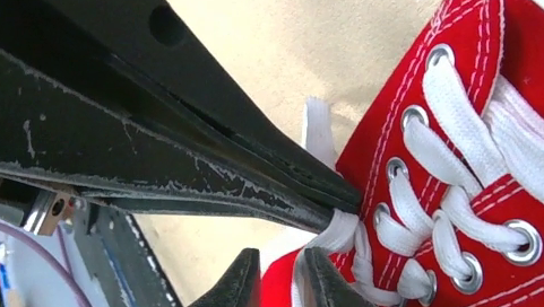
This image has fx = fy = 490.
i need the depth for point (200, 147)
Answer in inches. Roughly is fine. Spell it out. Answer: Five inches
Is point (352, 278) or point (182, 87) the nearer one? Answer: Point (182, 87)
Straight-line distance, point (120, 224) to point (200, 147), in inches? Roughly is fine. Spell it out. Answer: Thirteen inches
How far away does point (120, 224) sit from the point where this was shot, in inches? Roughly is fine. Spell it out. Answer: Seventeen inches
